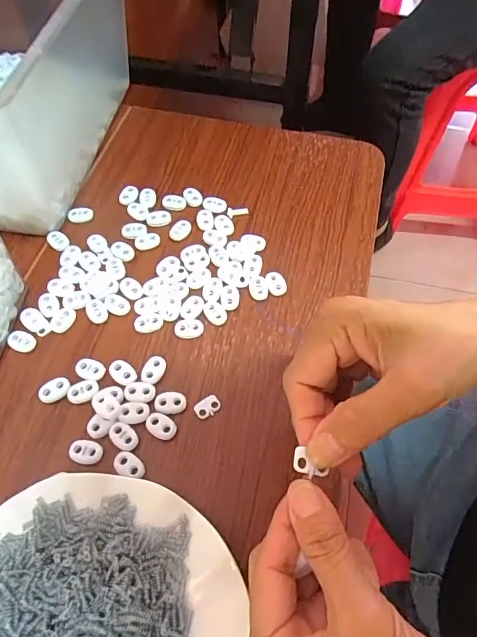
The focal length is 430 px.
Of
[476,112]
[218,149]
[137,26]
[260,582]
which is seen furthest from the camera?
[137,26]

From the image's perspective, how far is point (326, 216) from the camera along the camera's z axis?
41.0 centimetres

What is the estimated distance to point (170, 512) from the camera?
10.41 inches

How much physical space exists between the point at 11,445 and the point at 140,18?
1.628m

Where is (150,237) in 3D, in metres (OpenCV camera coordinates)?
(-0.079, -0.073, 0.388)

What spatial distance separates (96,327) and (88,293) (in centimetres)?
3.2

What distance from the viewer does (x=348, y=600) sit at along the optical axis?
0.165 metres

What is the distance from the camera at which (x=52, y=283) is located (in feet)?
1.201

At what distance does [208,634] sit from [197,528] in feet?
0.172

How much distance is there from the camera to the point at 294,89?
0.922m

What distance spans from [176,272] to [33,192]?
148 mm

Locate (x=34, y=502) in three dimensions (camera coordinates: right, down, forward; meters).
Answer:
(-0.125, 0.113, 0.266)

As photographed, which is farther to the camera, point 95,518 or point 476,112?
point 476,112

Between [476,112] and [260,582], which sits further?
[476,112]

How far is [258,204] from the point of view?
417mm

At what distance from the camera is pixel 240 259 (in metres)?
0.374

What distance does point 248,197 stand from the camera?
42.0 centimetres

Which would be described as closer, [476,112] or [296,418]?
[296,418]

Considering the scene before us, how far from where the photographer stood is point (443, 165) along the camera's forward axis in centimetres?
132.7

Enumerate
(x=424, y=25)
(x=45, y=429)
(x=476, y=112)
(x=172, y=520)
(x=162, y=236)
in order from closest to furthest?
1. (x=172, y=520)
2. (x=45, y=429)
3. (x=162, y=236)
4. (x=424, y=25)
5. (x=476, y=112)

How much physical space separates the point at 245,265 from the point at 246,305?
3.7 cm

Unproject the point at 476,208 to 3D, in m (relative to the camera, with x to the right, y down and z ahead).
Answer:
(0.524, -0.241, 0.952)

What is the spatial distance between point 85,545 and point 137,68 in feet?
1.853
